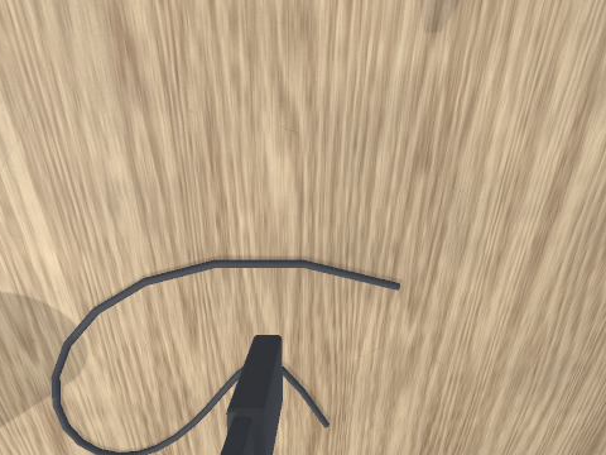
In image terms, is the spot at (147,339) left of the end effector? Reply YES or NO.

YES

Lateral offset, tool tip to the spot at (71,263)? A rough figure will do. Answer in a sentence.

The lateral offset of the spot at (71,263) from the gripper fingertips is 15 cm to the left.

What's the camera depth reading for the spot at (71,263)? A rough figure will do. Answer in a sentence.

The photo places the spot at (71,263) at a depth of 21 cm.

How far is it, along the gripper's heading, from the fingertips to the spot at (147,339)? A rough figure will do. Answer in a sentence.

The forward distance from the fingertips along the approach axis to the spot at (147,339) is 12 cm.

